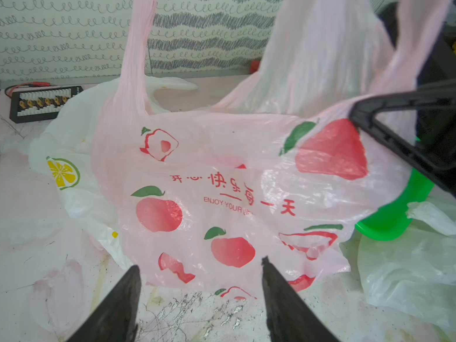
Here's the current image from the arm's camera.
Is the green basket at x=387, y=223 found on the right side of the jaws from the camera's view? yes
What's the approach distance from the fingertips to the green basket in m? Roughly is fine. 0.21 metres
